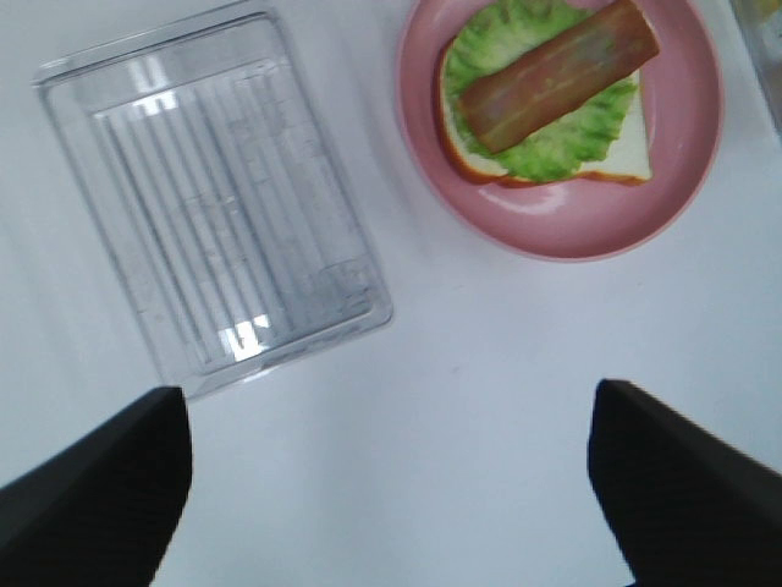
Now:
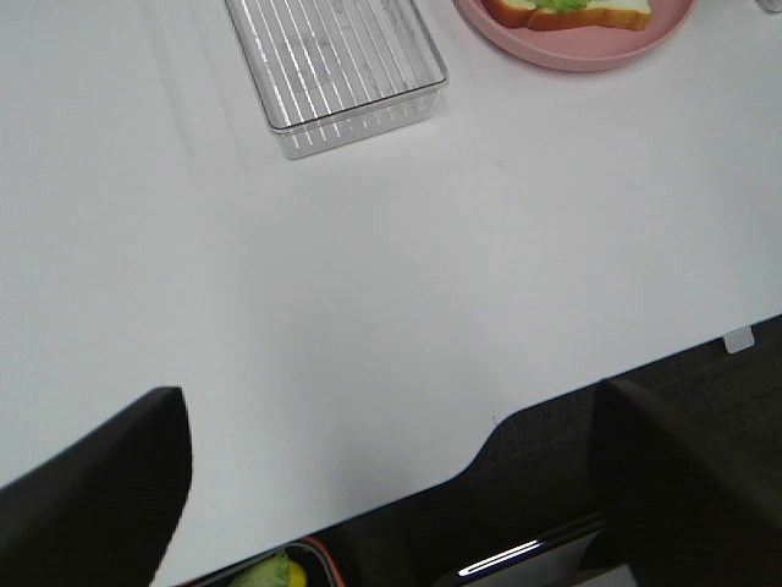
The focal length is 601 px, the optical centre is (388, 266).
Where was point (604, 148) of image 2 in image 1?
[575, 348]
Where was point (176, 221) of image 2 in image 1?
hidden
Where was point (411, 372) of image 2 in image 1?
out of view
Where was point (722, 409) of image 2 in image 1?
hidden
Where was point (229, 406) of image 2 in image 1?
out of view
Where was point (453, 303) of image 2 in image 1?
[395, 557]
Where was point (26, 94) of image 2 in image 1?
out of view
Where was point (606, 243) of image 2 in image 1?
[567, 471]
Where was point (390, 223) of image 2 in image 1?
[322, 460]
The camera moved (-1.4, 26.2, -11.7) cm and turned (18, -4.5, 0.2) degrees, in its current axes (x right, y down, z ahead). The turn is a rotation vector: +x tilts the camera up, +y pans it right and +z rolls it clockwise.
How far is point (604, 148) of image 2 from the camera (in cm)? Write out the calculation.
In image 1: (575, 348)
Lens distortion: small
Corrected for the turn = (575, 348) rotated by (-18, 4.5, -0.2) degrees = (651, 561)
Parallax in y = 561 - 148 = 413 px
Pixels from centre = 561 - 266 = 295 px
Depth = (focal length * move down - pixels from centre * move ahead) / parallax = (601 * 26.2 - 295 * (-11.7)) / 413 = (15746.2 - (-3451.5)) / 413 = 19197.7 / 413 = 46.5 cm
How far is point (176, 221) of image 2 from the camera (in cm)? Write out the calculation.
In image 1: hidden, so can't triangulate
Depth: about 43.2 cm
